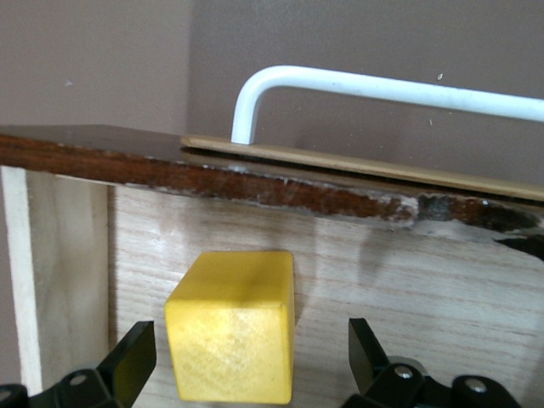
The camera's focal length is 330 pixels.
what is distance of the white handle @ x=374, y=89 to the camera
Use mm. 112 mm
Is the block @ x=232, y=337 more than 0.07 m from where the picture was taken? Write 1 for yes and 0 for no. 1
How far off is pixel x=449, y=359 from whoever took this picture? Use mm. 192 mm
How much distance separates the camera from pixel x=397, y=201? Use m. 0.093 m
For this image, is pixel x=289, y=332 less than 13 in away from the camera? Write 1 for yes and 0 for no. 1
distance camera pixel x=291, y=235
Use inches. 7.1 in
